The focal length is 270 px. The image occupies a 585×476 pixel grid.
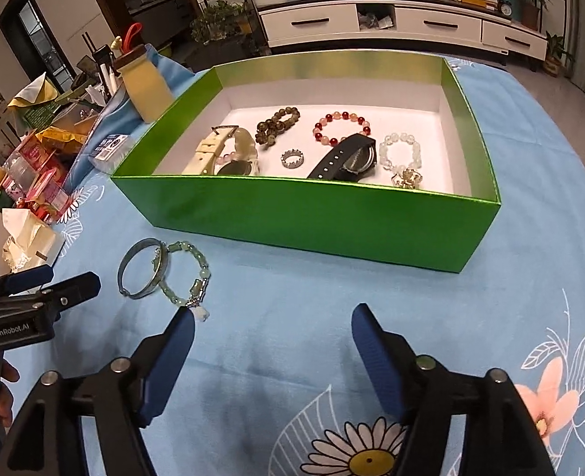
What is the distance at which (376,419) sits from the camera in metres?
0.13

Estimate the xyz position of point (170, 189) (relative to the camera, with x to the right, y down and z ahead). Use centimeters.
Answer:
(-8.5, -3.4, 17.6)

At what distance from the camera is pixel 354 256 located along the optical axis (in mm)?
183

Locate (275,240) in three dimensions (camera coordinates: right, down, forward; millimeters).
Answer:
(-12, 2, 198)

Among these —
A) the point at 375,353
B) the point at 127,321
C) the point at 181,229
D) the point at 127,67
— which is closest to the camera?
the point at 375,353

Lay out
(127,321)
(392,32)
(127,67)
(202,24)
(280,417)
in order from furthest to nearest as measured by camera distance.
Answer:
1. (202,24)
2. (392,32)
3. (127,67)
4. (127,321)
5. (280,417)

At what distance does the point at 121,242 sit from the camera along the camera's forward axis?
24.5 cm

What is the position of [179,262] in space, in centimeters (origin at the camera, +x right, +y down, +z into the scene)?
(-9.4, 2.1, 21.5)

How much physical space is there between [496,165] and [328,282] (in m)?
0.20

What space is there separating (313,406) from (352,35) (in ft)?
6.08

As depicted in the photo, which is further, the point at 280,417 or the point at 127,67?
the point at 127,67

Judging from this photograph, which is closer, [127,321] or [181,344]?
[181,344]

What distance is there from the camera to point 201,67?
4.822 ft

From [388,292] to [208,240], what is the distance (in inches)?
5.80

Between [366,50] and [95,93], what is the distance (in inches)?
19.22

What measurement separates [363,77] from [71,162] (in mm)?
543

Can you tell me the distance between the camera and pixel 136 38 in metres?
1.81

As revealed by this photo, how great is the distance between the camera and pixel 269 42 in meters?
1.45

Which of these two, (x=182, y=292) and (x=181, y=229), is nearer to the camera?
(x=182, y=292)

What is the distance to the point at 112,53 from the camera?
363mm

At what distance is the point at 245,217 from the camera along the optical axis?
0.590 ft

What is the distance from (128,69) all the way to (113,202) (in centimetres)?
23.1

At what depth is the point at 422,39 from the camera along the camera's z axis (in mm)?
1240
